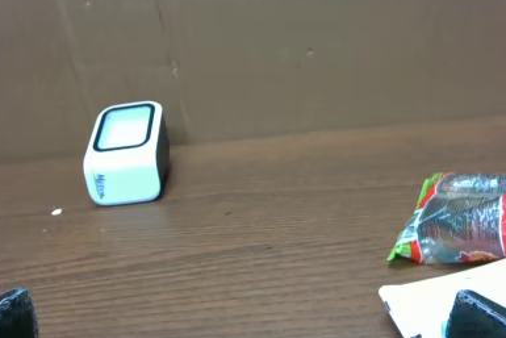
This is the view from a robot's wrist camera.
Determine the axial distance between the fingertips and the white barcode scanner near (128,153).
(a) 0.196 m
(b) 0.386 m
b
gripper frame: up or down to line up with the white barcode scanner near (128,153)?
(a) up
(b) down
b
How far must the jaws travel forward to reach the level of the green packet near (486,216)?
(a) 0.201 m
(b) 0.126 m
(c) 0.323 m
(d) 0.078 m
a
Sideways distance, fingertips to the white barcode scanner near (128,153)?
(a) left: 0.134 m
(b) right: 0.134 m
a
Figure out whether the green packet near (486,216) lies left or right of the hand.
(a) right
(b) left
a
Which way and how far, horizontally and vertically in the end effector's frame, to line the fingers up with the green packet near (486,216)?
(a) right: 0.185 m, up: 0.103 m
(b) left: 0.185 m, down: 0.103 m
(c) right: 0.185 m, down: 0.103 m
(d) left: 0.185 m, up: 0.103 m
c
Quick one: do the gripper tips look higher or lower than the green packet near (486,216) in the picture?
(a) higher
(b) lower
b
